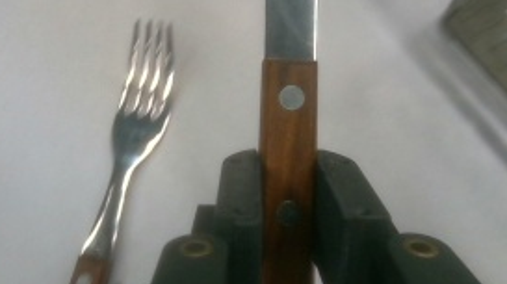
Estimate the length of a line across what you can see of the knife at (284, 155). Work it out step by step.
True size ≈ 1.2 cm
Endpoints: (259, 155), (317, 156)
Apparent size = √((317 - 259)² + (156 - 155)²) = 58 px
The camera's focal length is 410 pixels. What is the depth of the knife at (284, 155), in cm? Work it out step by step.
Depth = focal length · true size / apparent size = 410 · 1.2 / 58 = 8.5 cm
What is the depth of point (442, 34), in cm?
20.1
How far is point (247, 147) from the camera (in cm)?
18.4
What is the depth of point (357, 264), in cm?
7.0
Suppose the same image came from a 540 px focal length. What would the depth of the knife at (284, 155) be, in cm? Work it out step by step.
Depth = focal length · true size / apparent size = 540 · 1.2 / 58 = 11.2 cm
